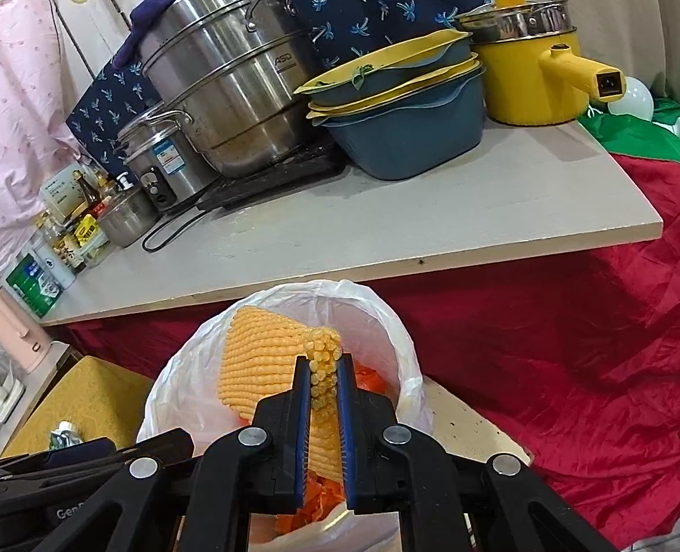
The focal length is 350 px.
<question>Compute the norm of the vector from point (116, 262) to point (234, 78). (in mm) Format: JSON</question>
<answer>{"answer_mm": 578}</answer>
<question>Estimate how far from the lens point (116, 262) is. (in mm) Format: JSON</question>
<answer>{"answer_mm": 756}</answer>
<question>How far back from the lens is point (84, 193), in mm? Format: JSON</question>
<answer>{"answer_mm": 992}</answer>
<question>From point (131, 261), how far is point (363, 44), in mm? Format: JSON</question>
<answer>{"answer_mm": 728}</answer>
<question>What's the spatial distance between point (53, 178) and point (454, 115), in mm? Format: JSON</question>
<answer>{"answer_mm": 1358}</answer>
<question>Which of point (53, 178) and point (363, 44) is at the front, depth-wise? Format: JSON</question>
<answer>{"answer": "point (363, 44)"}</answer>
<question>Give me the depth of point (454, 115). (in mm) Format: JSON</question>
<answer>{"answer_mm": 349}</answer>
